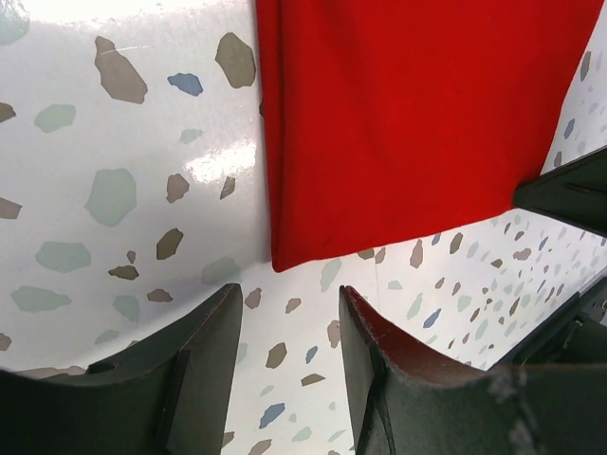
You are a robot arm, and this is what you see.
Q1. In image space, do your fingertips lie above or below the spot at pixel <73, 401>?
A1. above

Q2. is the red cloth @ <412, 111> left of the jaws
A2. no

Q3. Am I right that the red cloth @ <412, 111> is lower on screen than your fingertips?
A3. no

